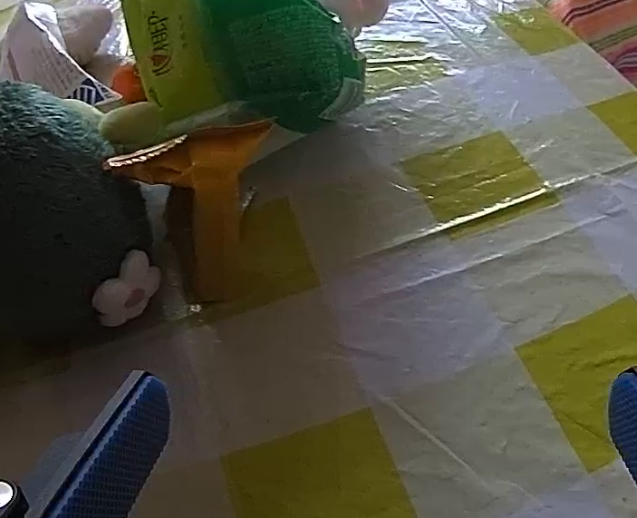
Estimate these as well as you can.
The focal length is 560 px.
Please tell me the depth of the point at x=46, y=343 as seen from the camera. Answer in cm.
22.7 centimeters

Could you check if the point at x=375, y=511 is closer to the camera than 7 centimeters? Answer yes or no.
No

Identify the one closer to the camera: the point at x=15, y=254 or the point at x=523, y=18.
The point at x=15, y=254

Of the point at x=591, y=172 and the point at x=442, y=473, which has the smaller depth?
The point at x=442, y=473

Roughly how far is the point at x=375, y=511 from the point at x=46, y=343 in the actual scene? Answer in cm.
15.7 centimeters

